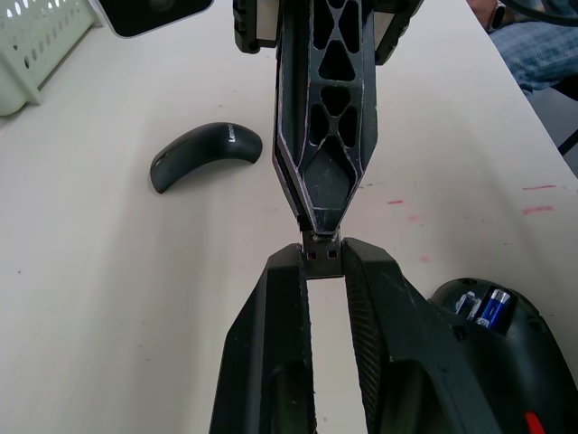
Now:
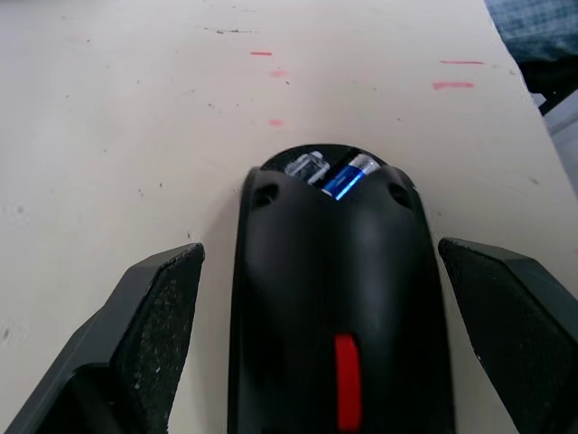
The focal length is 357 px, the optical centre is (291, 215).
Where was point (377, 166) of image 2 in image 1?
[509, 296]
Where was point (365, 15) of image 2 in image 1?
[457, 155]
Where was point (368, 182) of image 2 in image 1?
[508, 311]
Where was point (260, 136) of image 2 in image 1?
[418, 271]
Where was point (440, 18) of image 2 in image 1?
[513, 148]
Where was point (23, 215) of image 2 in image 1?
hidden
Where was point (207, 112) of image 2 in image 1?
hidden
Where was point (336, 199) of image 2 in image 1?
[494, 326]
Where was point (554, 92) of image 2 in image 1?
out of view
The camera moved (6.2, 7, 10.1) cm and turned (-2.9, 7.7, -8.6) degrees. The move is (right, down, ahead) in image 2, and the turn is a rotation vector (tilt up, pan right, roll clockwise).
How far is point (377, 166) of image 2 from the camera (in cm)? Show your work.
Same point in image 1: (509, 296)
Lens distortion: small
Corrected for the turn = (509, 296) rotated by (2.9, -7.7, 8.6) degrees = (434, 298)
Shift in y = 298 - 166 = 132 px
Pixels from centre = 298 - 215 = 83 px
Depth = (focal length * move down - pixels from centre * move ahead) / shift = (357 * 7 - 83 * 10.1) / 132 = (2499 - 838.3) / 132 = 1660.7 / 132 = 12.6 cm
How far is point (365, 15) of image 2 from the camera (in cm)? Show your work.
Same point in image 1: (457, 155)
Lens distortion: small
Corrected for the turn = (457, 155) rotated by (2.9, -7.7, 8.6) degrees = (411, 161)
Shift in y = 161 - 15 = 146 px
Pixels from centre = 161 - 215 = -54 px
Depth = (focal length * move down - pixels from centre * move ahead) / shift = (357 * 7 - (-54) * 10.1) / 146 = (2499 - (-545.4)) / 146 = 3044.4 / 146 = 20.9 cm
